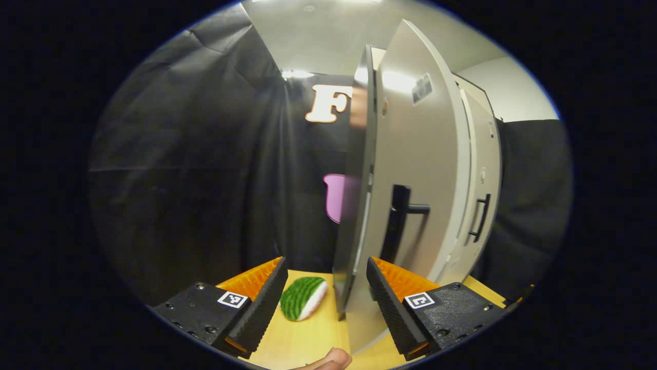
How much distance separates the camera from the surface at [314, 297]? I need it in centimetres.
46.4 centimetres
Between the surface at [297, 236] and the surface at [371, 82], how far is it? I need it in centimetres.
93.2 centimetres
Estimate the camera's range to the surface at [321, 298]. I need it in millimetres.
489 millimetres
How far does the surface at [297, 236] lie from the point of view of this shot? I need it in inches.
36.8 inches
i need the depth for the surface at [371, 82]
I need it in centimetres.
31.3 centimetres
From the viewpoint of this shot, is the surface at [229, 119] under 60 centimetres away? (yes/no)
yes
